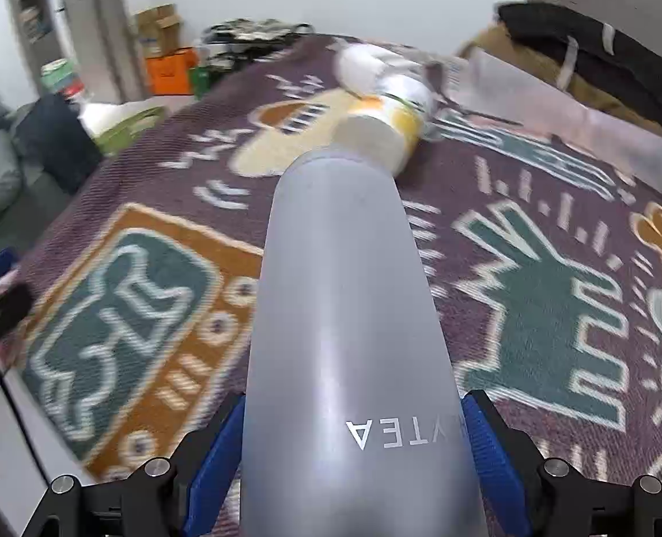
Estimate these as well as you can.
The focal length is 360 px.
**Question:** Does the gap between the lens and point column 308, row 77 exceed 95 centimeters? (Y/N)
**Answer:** N.

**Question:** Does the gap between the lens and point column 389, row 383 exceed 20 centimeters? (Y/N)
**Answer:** N.

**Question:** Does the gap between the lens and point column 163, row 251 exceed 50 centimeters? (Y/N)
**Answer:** N.

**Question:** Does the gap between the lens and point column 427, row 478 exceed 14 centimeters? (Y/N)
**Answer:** N.

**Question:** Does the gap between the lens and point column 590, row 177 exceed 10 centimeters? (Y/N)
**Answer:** Y.

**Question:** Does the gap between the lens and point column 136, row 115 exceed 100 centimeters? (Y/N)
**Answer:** Y.

